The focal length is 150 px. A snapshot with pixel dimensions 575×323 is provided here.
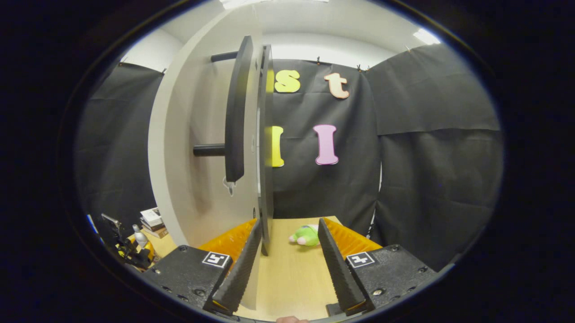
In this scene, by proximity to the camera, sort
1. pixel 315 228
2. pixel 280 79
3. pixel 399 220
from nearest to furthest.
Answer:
pixel 315 228
pixel 399 220
pixel 280 79

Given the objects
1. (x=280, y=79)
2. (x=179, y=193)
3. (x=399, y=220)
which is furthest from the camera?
(x=280, y=79)

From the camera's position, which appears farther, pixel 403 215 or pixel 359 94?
pixel 359 94

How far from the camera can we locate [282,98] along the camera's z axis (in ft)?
3.10

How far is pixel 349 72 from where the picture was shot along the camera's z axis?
3.153ft

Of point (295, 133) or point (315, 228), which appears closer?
point (315, 228)

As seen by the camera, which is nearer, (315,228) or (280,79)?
(315,228)

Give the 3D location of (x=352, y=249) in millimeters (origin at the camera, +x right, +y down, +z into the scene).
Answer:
(45, 68, 77)

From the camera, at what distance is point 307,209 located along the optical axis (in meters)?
0.98

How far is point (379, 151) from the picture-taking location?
0.95 metres

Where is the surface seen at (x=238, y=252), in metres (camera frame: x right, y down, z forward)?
(-0.035, 0.070, 0.079)

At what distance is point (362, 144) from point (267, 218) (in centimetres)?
87.9

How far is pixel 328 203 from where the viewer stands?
982 mm

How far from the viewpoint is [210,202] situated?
0.430 ft

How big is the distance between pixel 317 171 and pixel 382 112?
73.5 cm

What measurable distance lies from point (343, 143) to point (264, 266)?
0.96 m

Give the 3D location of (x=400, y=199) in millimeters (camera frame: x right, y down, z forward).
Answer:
(787, 277, 748)

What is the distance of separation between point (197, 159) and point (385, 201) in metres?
1.18

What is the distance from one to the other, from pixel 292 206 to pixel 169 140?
38.31 inches

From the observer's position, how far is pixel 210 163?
14.0 centimetres

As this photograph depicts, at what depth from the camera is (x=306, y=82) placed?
0.96 metres

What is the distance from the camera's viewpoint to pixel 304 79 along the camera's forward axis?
3.152 ft
